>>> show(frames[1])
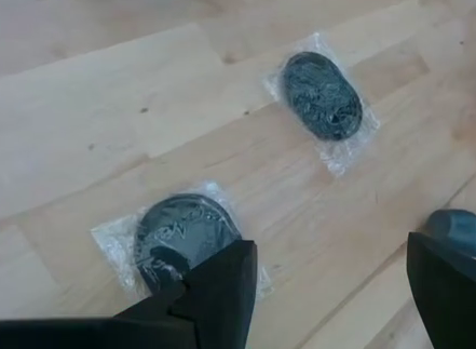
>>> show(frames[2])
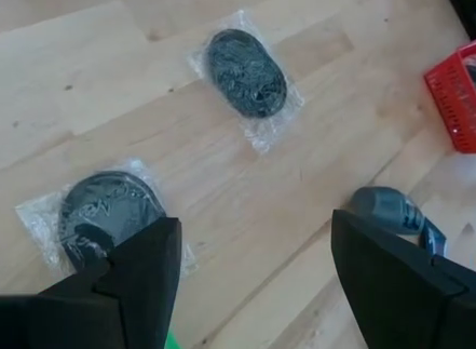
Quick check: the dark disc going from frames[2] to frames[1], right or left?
right
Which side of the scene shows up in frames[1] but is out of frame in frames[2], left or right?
left
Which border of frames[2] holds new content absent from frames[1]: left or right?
right
